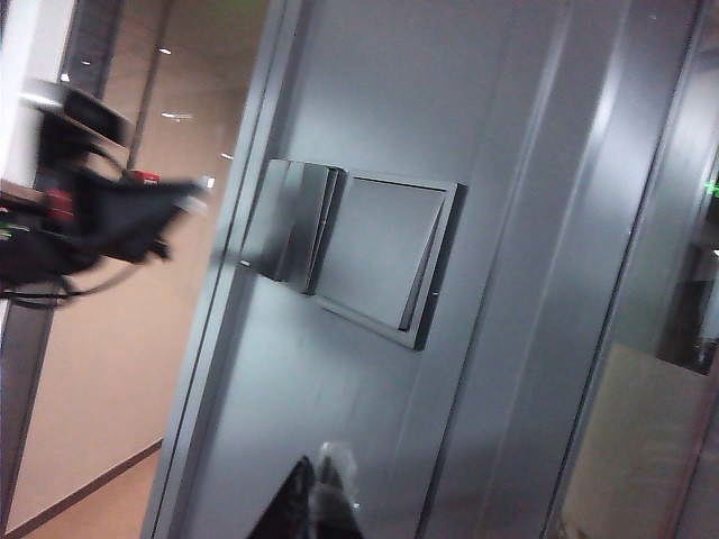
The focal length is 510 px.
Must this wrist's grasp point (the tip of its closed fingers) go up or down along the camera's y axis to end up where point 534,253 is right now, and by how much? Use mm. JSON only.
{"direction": "up", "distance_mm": 43}

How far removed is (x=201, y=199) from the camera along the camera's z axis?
1.175 feet

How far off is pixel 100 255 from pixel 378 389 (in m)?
0.220

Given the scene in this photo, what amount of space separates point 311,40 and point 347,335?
0.223 m

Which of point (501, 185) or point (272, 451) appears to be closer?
point (501, 185)

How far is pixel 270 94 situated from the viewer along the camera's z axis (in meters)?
0.387

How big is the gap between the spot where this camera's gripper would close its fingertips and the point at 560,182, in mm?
159

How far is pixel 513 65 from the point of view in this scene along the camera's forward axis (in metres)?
0.238

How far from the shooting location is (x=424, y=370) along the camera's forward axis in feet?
0.804

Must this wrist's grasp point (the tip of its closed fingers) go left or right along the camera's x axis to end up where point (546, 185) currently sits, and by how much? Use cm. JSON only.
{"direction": "right", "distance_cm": 8.4}

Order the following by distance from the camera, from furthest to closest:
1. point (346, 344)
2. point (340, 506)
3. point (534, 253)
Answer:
point (346, 344) → point (534, 253) → point (340, 506)

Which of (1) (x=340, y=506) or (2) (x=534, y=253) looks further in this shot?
(2) (x=534, y=253)

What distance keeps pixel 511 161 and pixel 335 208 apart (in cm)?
12.1

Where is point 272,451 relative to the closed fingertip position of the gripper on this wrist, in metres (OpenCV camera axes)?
(-0.052, 0.082, 0.237)

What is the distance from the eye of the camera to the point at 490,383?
0.216m

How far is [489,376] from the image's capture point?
0.217m

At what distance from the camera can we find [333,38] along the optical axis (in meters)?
0.358

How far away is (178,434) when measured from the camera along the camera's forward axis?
0.417 meters

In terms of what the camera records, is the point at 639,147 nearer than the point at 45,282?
Yes

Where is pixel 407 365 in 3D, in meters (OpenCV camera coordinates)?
(0.021, 0.049, 0.254)

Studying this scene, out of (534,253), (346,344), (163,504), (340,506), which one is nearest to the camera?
(340,506)

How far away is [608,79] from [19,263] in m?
0.371

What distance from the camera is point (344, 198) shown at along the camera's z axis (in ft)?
1.019

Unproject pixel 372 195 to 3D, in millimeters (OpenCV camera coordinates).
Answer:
(4, -41, 293)

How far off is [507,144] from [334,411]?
0.563 feet

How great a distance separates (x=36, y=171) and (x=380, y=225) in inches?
9.56

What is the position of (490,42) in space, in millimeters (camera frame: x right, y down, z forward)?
(61, -111, 252)
